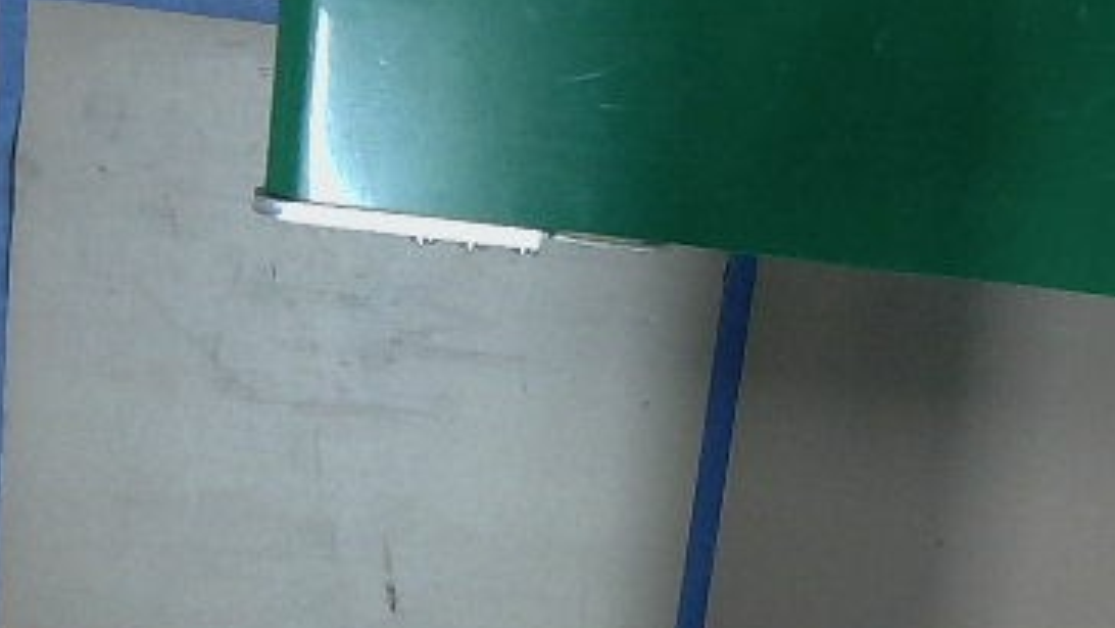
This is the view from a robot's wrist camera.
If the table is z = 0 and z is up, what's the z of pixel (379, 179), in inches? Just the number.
2.8
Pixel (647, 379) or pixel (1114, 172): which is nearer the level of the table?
pixel (647, 379)
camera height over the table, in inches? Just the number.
17.8
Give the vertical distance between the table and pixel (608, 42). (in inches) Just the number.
2.8
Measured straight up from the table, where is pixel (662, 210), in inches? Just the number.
2.9
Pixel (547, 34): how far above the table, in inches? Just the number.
2.8
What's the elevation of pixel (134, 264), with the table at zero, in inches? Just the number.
0.0
